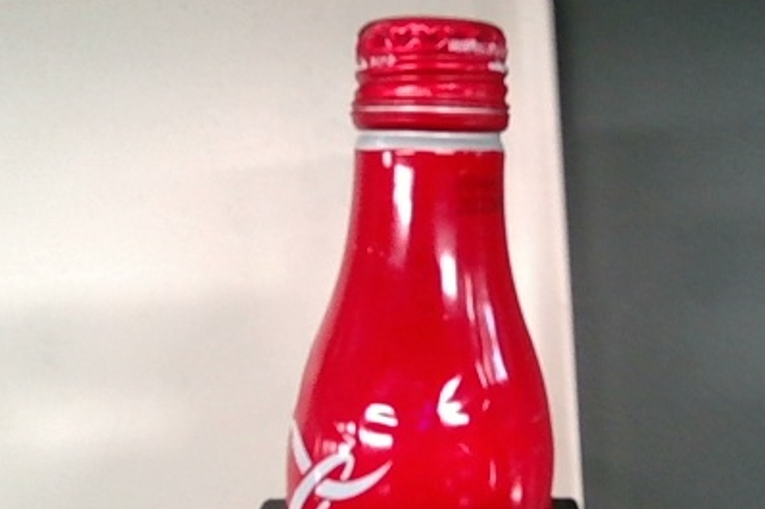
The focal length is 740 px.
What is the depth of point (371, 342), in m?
0.123
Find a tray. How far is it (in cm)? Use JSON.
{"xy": [95, 137], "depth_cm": 25.9}
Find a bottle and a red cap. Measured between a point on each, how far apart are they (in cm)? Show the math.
Bottle: pixel (419, 461), depth ≈ 11.9 cm
Red cap: pixel (429, 70), depth ≈ 11.8 cm
Difference in the image plane ≈ 6.3 cm
Depth difference = 11.9 - 11.8 = 0.1 cm
Total distance = √(difference in the image plane² + depth difference²) = √(6.3² + 0.1²) = 6.3 cm
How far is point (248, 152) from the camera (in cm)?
25.9
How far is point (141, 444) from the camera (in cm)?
27.3
